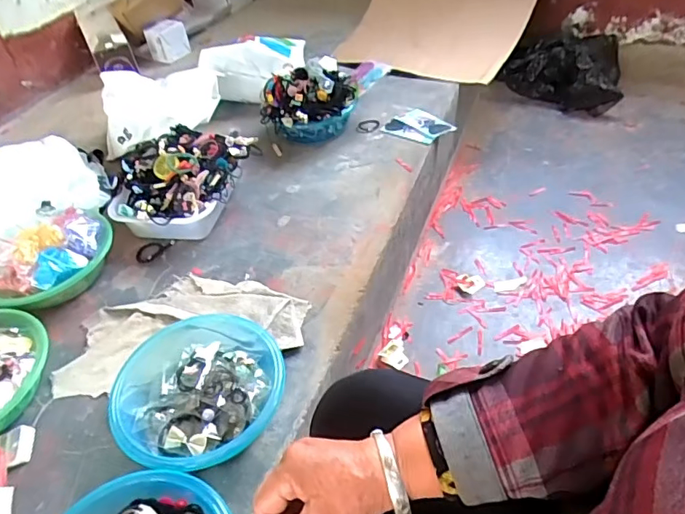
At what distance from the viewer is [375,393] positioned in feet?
1.58

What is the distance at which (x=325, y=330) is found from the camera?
0.82 m

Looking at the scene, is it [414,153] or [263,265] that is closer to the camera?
[263,265]

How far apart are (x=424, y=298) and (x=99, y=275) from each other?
0.64m

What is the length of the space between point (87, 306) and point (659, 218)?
4.022 ft

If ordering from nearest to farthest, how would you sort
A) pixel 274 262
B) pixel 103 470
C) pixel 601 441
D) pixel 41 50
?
1. pixel 601 441
2. pixel 103 470
3. pixel 274 262
4. pixel 41 50

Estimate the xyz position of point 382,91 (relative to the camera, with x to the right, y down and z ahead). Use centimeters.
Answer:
(10.9, -45.1, 140.7)

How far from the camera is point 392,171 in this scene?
1.11 meters

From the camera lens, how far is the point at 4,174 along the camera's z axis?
3.666ft

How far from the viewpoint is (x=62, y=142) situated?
3.908 ft

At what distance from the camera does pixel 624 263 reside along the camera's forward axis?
1105 millimetres

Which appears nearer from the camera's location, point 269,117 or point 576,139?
point 269,117

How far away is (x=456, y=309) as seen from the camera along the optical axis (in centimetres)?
105.3

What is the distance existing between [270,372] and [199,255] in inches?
13.51

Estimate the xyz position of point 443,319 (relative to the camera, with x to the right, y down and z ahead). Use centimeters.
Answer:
(20.4, 12.5, 103.9)

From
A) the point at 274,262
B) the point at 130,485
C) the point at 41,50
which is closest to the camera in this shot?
the point at 130,485

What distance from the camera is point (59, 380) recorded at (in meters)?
0.80

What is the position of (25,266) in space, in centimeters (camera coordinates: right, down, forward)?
(-53.3, 1.5, 86.6)

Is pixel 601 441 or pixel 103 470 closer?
pixel 601 441

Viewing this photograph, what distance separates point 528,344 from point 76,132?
1401 mm

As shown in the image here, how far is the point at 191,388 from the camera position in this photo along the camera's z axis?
0.69 m

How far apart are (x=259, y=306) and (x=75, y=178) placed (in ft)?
1.95

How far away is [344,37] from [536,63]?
2.168 feet
